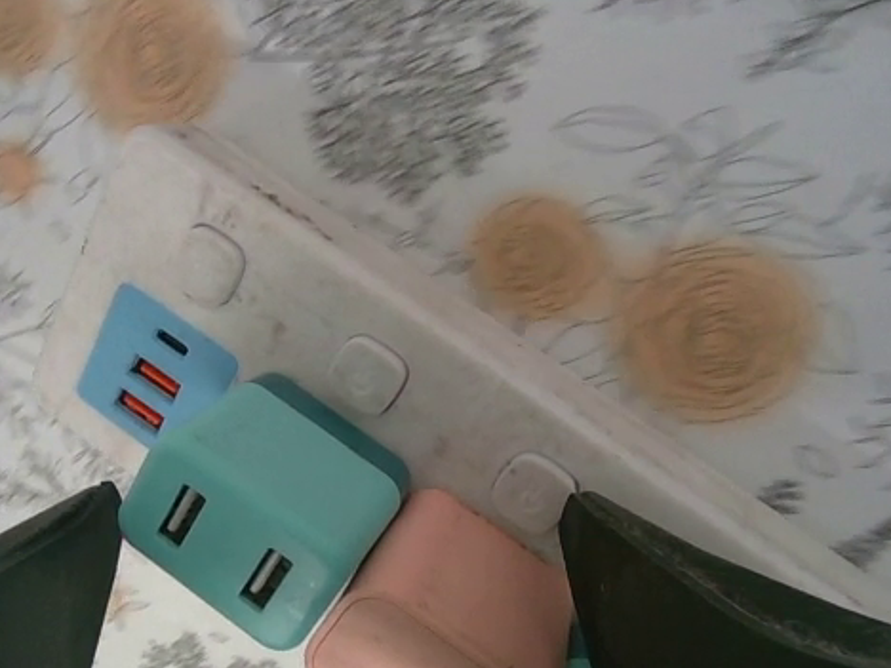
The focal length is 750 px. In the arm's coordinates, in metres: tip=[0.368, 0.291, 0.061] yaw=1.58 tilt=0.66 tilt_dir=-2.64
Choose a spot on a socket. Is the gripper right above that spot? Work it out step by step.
Socket: at (263, 269)
Where the gripper would land: (337, 506)
Offset right in the picture ≈ -0.022 m
Offset up in the picture ≈ 0.045 m
Picture right, in the arm's axes = (cos(yaw), sin(yaw)) = (cos(1.58), sin(1.58)) = (-0.009, 1.000)
Picture up, in the arm's axes = (-sin(yaw), cos(yaw)) = (-1.000, -0.009)
Move = offset right × picture right + offset up × picture up = -0.022 × (-0.009, 1.000) + 0.045 × (-1.000, -0.009) = (-0.045, -0.022) m
New position = tip + move = (0.368, 0.291) + (-0.045, -0.022) = (0.323, 0.269) m
Distance to move = √((-0.045)² + (-0.022)²) = 0.050 m
Lined up (within 0.02 m)? 0.050 ≥ 0.02, so no
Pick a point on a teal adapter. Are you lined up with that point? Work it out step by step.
Teal adapter: at (263, 499)
Where the gripper would land: (337, 506)
Offset right in the picture ≈ -0.004 m
Offset up in the picture ≈ 0.011 m
Picture right, in the arm's axes = (cos(yaw), sin(yaw)) = (cos(1.58), sin(1.58)) = (-0.009, 1.000)
Picture up, in the arm's axes = (-sin(yaw), cos(yaw)) = (-1.000, -0.009)
Move = offset right × picture right + offset up × picture up = -0.004 × (-0.009, 1.000) + 0.011 × (-1.000, -0.009) = (-0.011, -0.004) m
New position = tip + move = (0.368, 0.291) + (-0.011, -0.004) = (0.357, 0.287) m
Distance to move = √((-0.011)² + (-0.004)²) = 0.012 m
Lined up (within 0.02 m)? 0.012 < 0.02, so yes
